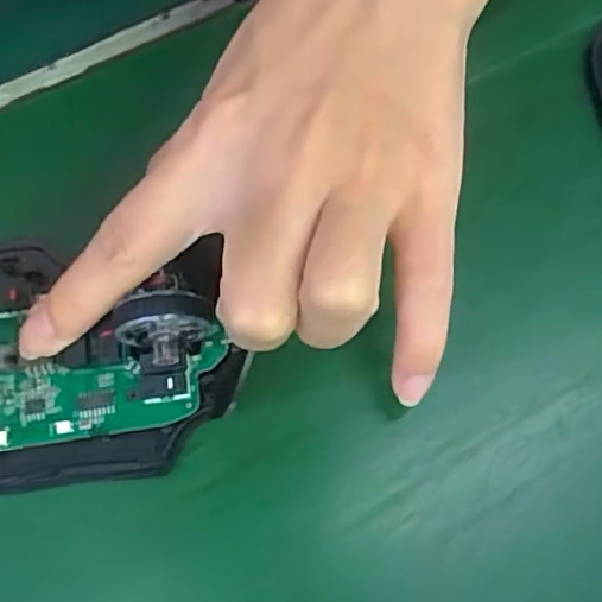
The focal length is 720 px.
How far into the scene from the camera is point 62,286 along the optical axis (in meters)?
0.200

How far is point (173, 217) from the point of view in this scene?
189 mm

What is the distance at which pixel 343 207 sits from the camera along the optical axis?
17.4cm

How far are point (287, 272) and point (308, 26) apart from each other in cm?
6.8

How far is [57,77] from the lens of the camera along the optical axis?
265 mm

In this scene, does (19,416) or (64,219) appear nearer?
(19,416)

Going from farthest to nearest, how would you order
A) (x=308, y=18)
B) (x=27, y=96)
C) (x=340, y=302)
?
(x=27, y=96) > (x=308, y=18) > (x=340, y=302)

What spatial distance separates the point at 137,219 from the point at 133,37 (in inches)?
4.38

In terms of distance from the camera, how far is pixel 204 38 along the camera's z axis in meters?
0.275

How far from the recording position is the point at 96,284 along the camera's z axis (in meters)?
0.195

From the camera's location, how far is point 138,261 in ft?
0.630

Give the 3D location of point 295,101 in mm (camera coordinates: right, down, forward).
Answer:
(-1, -50, 181)

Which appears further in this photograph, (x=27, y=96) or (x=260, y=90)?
(x=27, y=96)

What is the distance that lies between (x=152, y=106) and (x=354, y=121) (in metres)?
0.122

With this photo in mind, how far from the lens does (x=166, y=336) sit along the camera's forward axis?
0.202 m

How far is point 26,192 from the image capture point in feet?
0.892

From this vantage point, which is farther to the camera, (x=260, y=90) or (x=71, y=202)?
(x=71, y=202)

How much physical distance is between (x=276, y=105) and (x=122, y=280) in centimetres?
6.1

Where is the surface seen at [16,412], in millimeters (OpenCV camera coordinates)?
(-80, 31, 208)

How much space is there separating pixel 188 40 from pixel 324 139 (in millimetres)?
122

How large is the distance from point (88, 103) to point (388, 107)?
0.451ft

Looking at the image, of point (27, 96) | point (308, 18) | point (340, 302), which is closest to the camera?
point (340, 302)

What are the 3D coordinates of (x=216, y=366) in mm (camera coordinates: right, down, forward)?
(-25, 19, 214)
